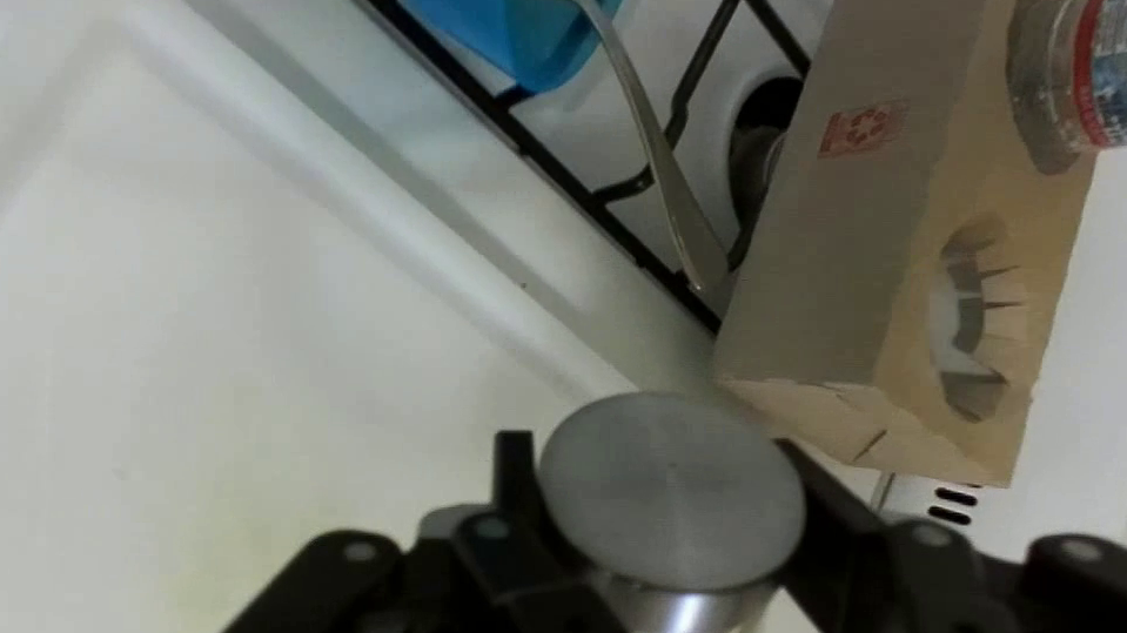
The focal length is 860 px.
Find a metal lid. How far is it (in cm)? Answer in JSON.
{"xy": [669, 479], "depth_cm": 14.2}
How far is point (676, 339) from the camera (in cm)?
38.7
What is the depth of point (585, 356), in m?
0.308
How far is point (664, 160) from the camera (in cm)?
33.5
